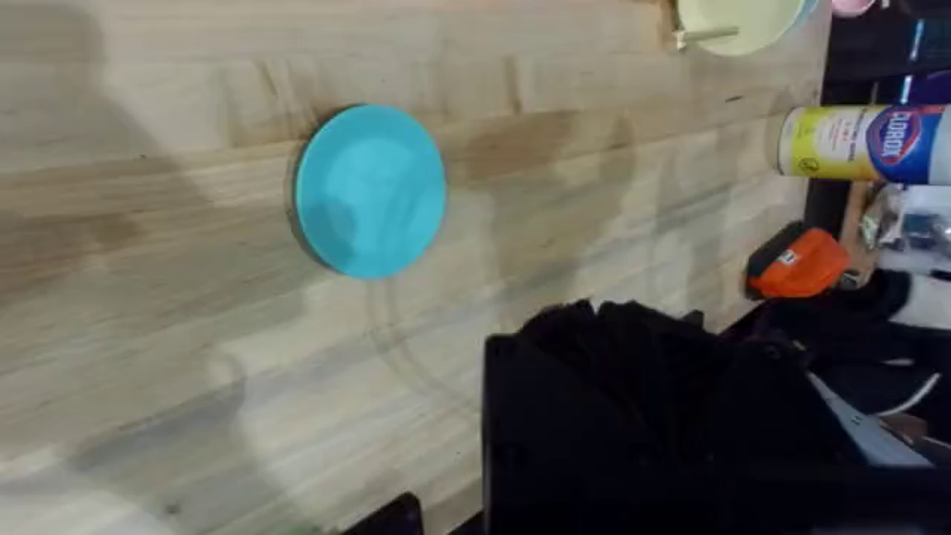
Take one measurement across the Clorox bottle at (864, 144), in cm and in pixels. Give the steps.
Physical size ≈ 9.9 cm
Edges: (864, 107), (864, 179)
Size in pixels = 179 - 107 = 72 px
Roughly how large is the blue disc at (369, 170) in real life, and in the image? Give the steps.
Physical size ≈ 11.2 cm
Edges: (369, 106), (369, 277)
Size in pixels = 277 - 106 = 171 px
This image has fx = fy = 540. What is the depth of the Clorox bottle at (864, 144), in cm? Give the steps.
Depth = focal length · physical size / size in pixels = 540 · 9.9 / 72 = 74.2 cm
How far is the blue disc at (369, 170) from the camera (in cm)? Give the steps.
Depth = focal length · physical size / size in pixels = 540 · 11.2 / 171 = 35.4 cm
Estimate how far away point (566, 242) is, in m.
0.524
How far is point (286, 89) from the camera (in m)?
0.316
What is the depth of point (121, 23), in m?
0.259
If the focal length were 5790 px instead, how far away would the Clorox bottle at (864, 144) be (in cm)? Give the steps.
Depth = focal length · physical size / size in pixels = 5790 · 9.9 / 72 = 796.1 cm
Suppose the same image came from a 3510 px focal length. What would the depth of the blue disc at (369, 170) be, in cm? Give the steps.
Depth = focal length · physical size / size in pixels = 3510 · 11.2 / 171 = 229.9 cm
